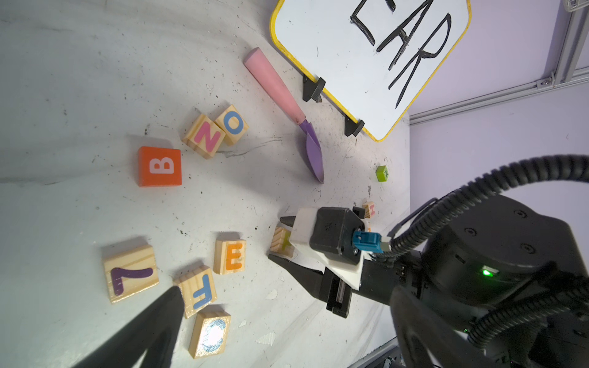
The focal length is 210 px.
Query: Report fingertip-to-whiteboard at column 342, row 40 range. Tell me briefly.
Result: Approximately 0.343 metres.
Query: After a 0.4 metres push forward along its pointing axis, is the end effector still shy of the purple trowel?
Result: No
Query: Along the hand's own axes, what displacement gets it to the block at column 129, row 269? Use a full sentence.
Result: Shift 0.118 metres to the left, 0.034 metres down and 0.046 metres forward.
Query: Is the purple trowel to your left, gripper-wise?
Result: Yes
